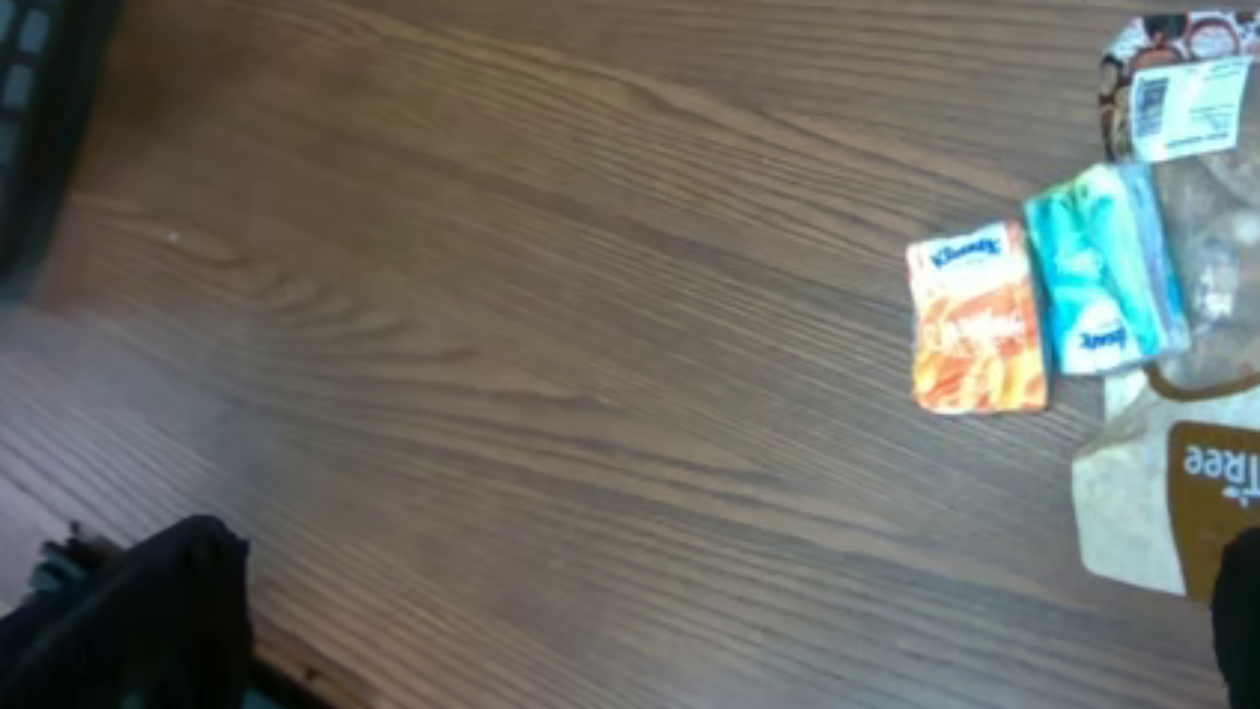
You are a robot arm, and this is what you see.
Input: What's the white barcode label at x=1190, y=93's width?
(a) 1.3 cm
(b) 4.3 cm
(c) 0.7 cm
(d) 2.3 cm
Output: (b)
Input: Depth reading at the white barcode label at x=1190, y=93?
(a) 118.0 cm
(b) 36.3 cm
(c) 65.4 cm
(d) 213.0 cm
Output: (b)
